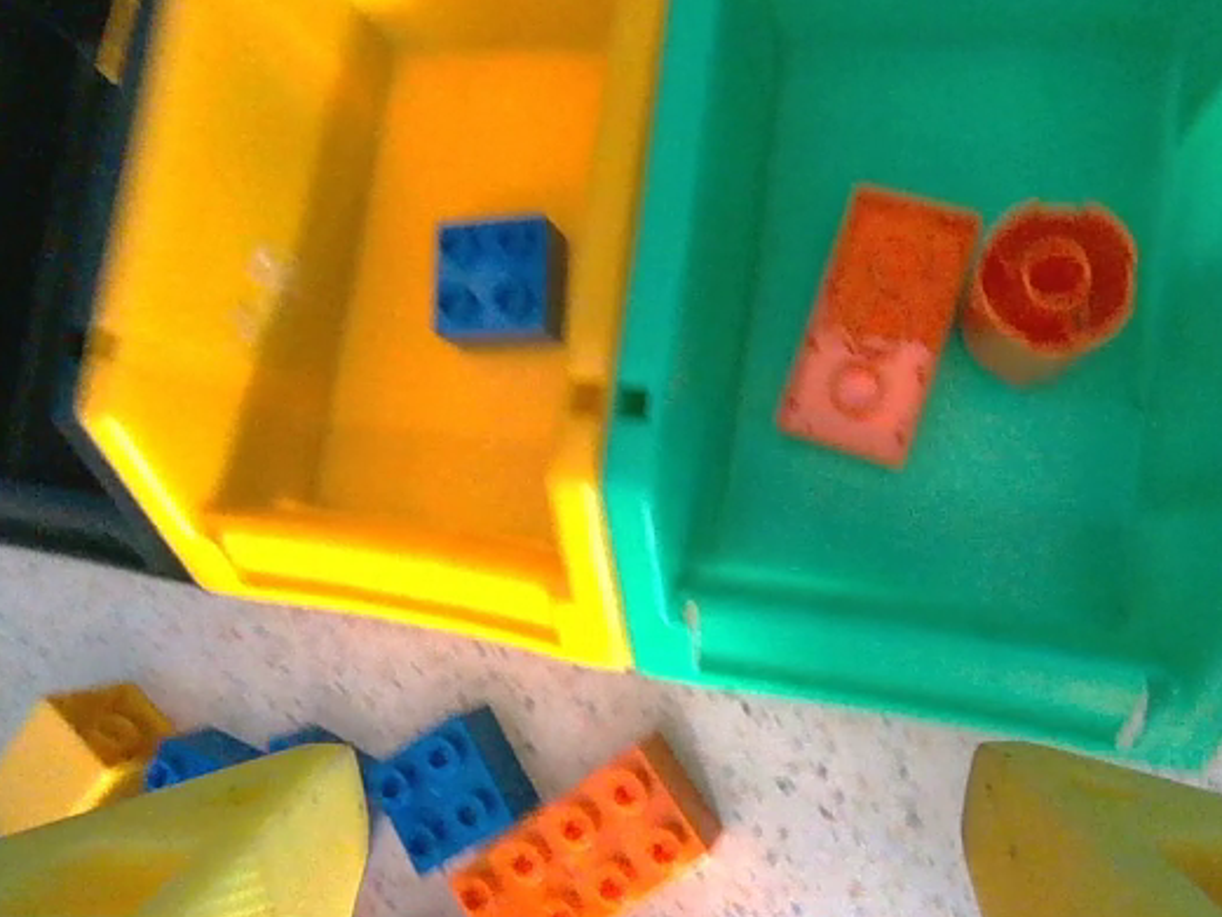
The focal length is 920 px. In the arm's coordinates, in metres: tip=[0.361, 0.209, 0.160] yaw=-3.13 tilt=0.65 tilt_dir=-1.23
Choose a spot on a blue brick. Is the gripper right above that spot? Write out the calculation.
Blue brick: at (188, 756)
Spot straight below the gripper: (785, 683)
Gap right in the image: about -0.171 m
Gap up in the image: about -0.024 m
Image right, in the arm's axes = (cos(yaw), sin(yaw)) = (cos(-3.13), sin(-3.13)) = (-1.000, -0.012)
Image up, in the arm's axes = (-sin(yaw), cos(yaw)) = (0.012, -1.000)
Move = gap right * image right + gap up * image up = -0.171 * (-1.000, -0.012) + (-0.024) * (0.012, -1.000) = (0.171, 0.026) m
New position = tip + move = (0.361, 0.209) + (0.171, 0.026) = (0.532, 0.235) m
Distance to move = sqrt(0.171^2 + 0.026^2) = 0.173 m
Lined up (within 0.02 m)? 0.173 >= 0.02, so no
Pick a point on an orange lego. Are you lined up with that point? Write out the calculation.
Orange lego: at (606, 845)
Spot straight below the gripper: (785, 683)
Gap right in the image: about -0.047 m
Gap up in the image: about -0.040 m
Image right, in the arm's axes = (cos(yaw), sin(yaw)) = (cos(-3.13), sin(-3.13)) = (-1.000, -0.012)
Image up, in the arm's axes = (-sin(yaw), cos(yaw)) = (0.012, -1.000)
Move = gap right * image right + gap up * image up = -0.047 * (-1.000, -0.012) + (-0.040) * (0.012, -1.000) = (0.047, 0.041) m
New position = tip + move = (0.361, 0.209) + (0.047, 0.041) = (0.408, 0.250) m
Distance to move = sqrt(0.047^2 + 0.041^2) = 0.062 m
Lined up (within 0.02 m)? 0.062 >= 0.02, so no
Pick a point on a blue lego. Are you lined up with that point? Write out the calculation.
Blue lego: at (453, 786)
Spot straight below the gripper: (785, 683)
Gap right in the image: about -0.088 m
Gap up in the image: about -0.029 m
Image right, in the arm's axes = (cos(yaw), sin(yaw)) = (cos(-3.13), sin(-3.13)) = (-1.000, -0.012)
Image up, in the arm's axes = (-sin(yaw), cos(yaw)) = (0.012, -1.000)
Move = gap right * image right + gap up * image up = -0.088 * (-1.000, -0.012) + (-0.029) * (0.012, -1.000) = (0.088, 0.030) m
New position = tip + move = (0.361, 0.209) + (0.088, 0.030) = (0.449, 0.239) m
Distance to move = sqrt(0.088^2 + 0.030^2) = 0.093 m
Lined up (within 0.02 m)? 0.093 >= 0.02, so no
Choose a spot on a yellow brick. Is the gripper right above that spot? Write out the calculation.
Yellow brick: at (78, 756)
Spot straight below the gripper: (785, 683)
Gap right in the image: about -0.195 m
Gap up in the image: about -0.023 m
Image right, in the arm's axes = (cos(yaw), sin(yaw)) = (cos(-3.13), sin(-3.13)) = (-1.000, -0.012)
Image up, in the arm's axes = (-sin(yaw), cos(yaw)) = (0.012, -1.000)
Move = gap right * image right + gap up * image up = -0.195 * (-1.000, -0.012) + (-0.023) * (0.012, -1.000) = (0.195, 0.025) m
New position = tip + move = (0.361, 0.209) + (0.195, 0.025) = (0.556, 0.234) m
Distance to move = sqrt(0.195^2 + 0.025^2) = 0.197 m
Lined up (within 0.02 m)? 0.197 >= 0.02, so no
